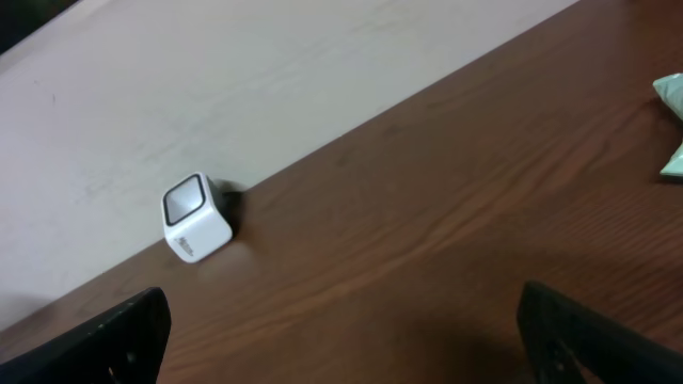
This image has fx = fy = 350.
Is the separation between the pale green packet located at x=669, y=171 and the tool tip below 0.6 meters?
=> Yep.
